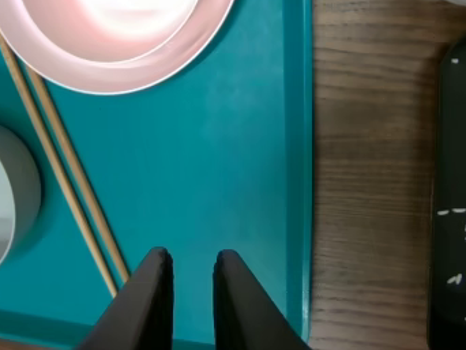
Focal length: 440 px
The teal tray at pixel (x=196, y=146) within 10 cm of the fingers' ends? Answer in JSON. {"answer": false}
